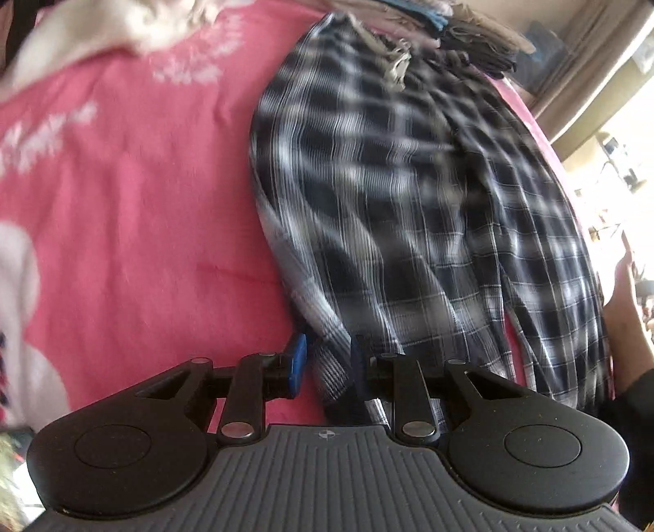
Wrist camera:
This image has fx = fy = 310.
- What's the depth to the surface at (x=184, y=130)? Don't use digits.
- twenty-one centimetres
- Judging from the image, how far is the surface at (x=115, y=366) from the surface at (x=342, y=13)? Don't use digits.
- fifty-three centimetres
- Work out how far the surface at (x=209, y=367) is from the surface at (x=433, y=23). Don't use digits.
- sixty-six centimetres
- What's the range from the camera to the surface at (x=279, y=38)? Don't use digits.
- thirty-one centimetres
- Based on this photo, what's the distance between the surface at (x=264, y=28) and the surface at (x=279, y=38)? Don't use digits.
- four centimetres
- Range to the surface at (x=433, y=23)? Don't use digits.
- forty-two centimetres
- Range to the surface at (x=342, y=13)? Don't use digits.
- thirty-six centimetres
